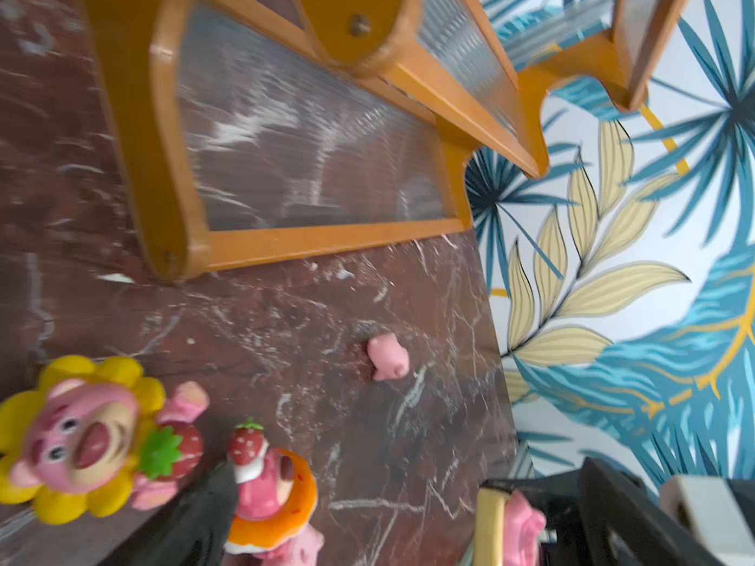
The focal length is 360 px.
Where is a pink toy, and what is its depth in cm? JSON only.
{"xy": [391, 359], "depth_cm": 33.7}
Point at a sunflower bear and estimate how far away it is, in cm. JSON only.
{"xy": [98, 444], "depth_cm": 13.7}
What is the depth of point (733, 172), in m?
0.593
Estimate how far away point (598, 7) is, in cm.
68.1
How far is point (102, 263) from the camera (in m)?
0.177
